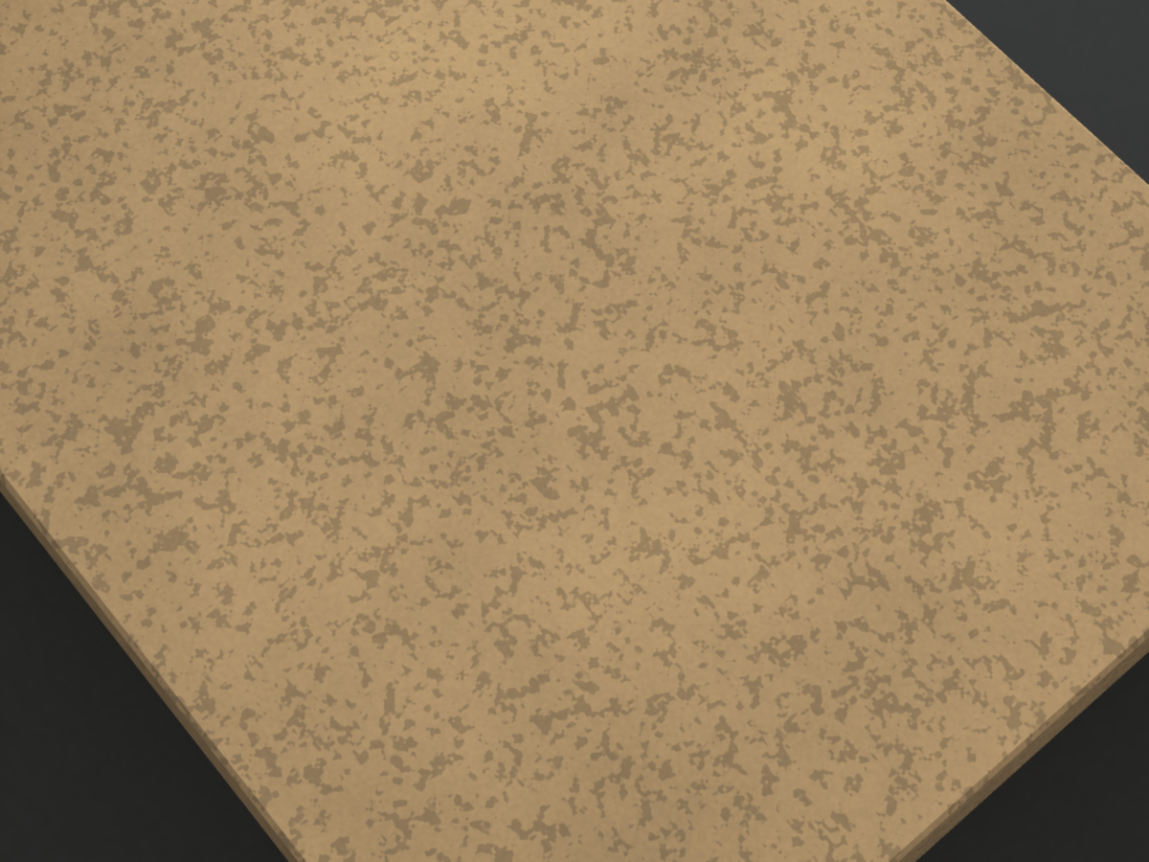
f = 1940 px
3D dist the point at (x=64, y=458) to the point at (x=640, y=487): 84 mm
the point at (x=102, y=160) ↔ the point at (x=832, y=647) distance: 135 mm
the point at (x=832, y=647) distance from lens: 272 mm
